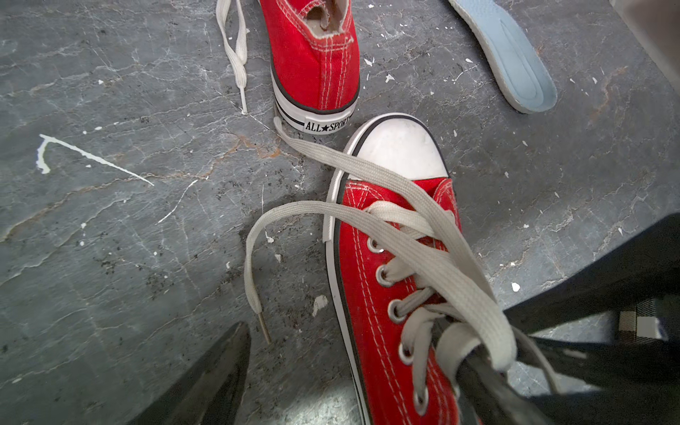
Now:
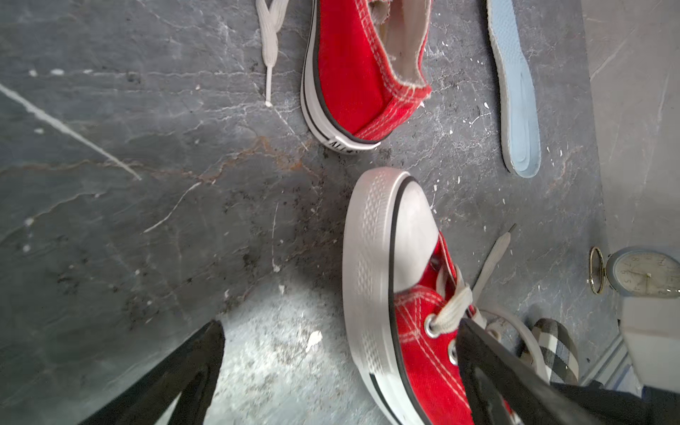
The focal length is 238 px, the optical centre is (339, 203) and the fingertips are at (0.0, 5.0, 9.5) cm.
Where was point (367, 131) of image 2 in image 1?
[324, 97]
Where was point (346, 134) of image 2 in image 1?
[312, 110]
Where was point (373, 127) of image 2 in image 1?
[325, 90]
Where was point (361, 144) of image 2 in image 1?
[329, 115]
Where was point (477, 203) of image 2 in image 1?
[488, 151]
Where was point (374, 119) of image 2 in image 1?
[320, 81]
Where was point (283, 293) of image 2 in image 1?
[280, 261]
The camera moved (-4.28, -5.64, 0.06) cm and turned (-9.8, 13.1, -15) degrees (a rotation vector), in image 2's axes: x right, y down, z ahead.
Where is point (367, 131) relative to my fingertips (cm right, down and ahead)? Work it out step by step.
Same point in image 1: (324, 97)
Lens distortion: small
With the camera's turn undone = (324, 97) rotated by (9.8, -13.1, 15) degrees = (302, 32)
Parallax in y = 32 - 131 = -99 px
Pixels from centre = 32 - 203 = -171 px
Depth = (focal length · move down - pixels from centre · move ahead) / parallax = (238 · (-5.64) - (-171) · 0.06) / (-99) = (-1342.32 - (-10.26)) / (-99) = -1332.06 / (-99) = 13.5 cm
Right of the camera ≈ 1.6 cm
Down from the camera ≈ -3.8 cm
Offset = (right, down, depth) - fingertips = (1.6, -3.8, 13.5) - (0.0, 5.0, 9.5) = (1.6, -8.8, 4.0) cm
Between the fingers? no
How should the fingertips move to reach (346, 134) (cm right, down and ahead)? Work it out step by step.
Same point in image 1: (312, 110)
Lens distortion: small
With the camera's turn undone = (312, 110) rotated by (9.8, -13.1, 15) degrees = (285, 42)
Parallax in y = 42 - 134 = -92 px
Pixels from centre = 42 - 203 = -161 px
Depth = (focal length · move down - pixels from centre · move ahead) / parallax = (238 · (-5.64) - (-161) · 0.06) / (-92) = (-1342.32 - (-9.66)) / (-92) = -1332.66 / (-92) = 14.5 cm
Right of the camera ≈ 0.5 cm
Down from the camera ≈ -3.9 cm
Offset = (right, down, depth) - fingertips = (0.5, -3.9, 14.5) - (0.0, 5.0, 9.5) = (0.5, -8.9, 5.0) cm
Between the fingers? no
